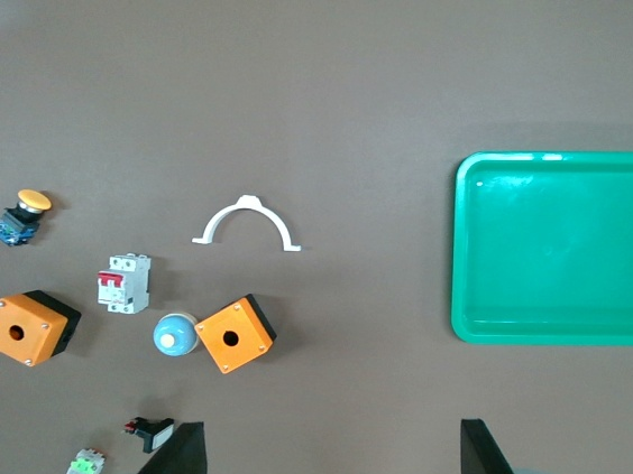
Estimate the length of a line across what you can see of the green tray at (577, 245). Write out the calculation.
Physical size: about 26.3 cm
Edges: (579, 344), (581, 153)
Size in the image = sqrt((581 - 579)^2 + (344 - 153)^2) = 191 px
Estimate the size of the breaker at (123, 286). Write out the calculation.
Physical size: about 7.9 cm
Edges: (122, 313), (125, 256)
Size in the image = sqrt((125 - 122)^2 + (313 - 256)^2) = 57 px
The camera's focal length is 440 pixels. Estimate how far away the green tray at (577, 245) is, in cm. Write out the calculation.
Distance = focal length * physical size / size in the image = 440 * 26.3 / 191 = 60.6 cm
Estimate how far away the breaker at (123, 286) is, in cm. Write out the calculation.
Distance = focal length * physical size / size in the image = 440 * 7.9 / 57 = 61.0 cm
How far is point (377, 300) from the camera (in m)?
0.635
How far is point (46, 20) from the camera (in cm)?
59.0
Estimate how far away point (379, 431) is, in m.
0.665
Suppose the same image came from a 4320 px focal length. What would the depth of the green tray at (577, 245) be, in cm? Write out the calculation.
Distance = focal length * physical size / size in the image = 4320 * 26.3 / 191 = 594.8 cm
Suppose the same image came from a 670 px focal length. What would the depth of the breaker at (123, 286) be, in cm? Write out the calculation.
Distance = focal length * physical size / size in the image = 670 * 7.9 / 57 = 92.9 cm
